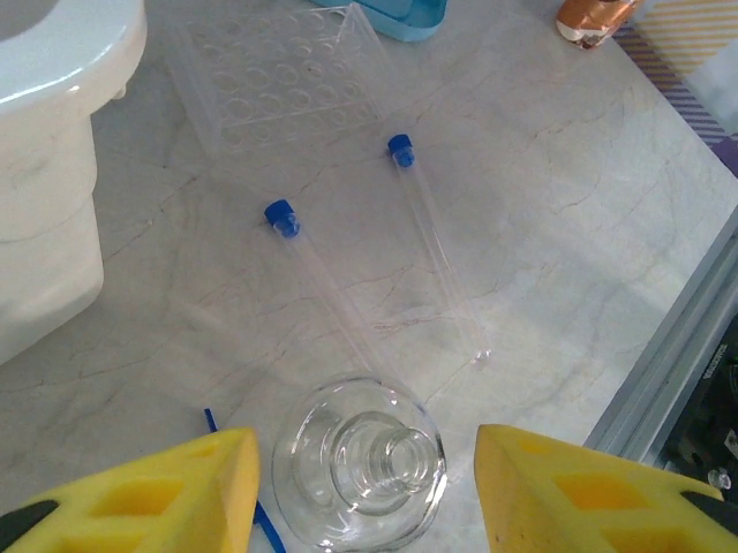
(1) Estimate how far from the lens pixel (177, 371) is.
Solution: About 22.3 cm.
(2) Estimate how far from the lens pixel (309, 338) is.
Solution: About 25.3 cm.
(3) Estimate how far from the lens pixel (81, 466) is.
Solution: About 19.6 cm.
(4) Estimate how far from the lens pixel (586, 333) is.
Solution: About 32.6 cm.
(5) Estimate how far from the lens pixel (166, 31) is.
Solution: About 29.1 cm.
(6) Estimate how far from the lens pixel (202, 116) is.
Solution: About 27.8 cm.
